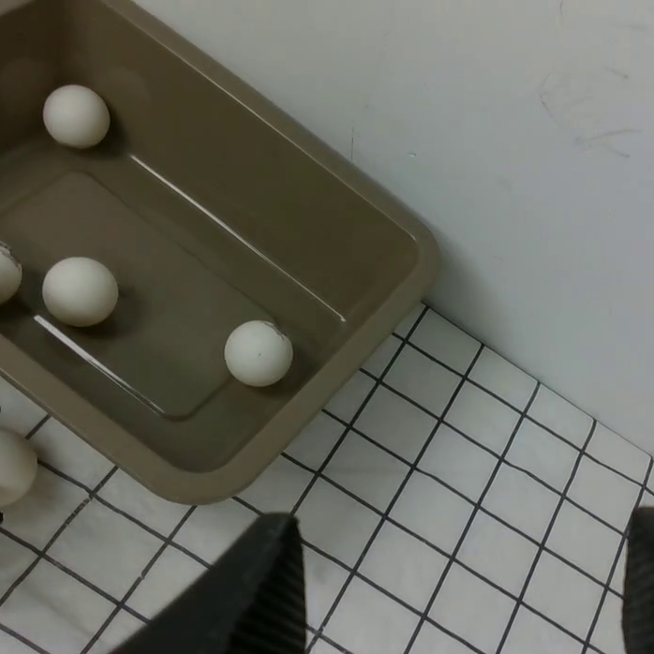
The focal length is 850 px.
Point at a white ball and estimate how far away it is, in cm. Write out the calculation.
Location: (256, 345)
Endpoints: (234, 330), (281, 377)
Apparent size = √((281 − 234)² + (377 − 330)²) = 66 px
Actual size ≈ 3.9 cm
Distance from the camera = focal length × actual size / apparent size = 850 × 3.9 / 66 = 50.2 cm
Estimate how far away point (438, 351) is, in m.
0.583
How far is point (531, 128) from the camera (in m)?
0.461
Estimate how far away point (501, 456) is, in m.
0.556
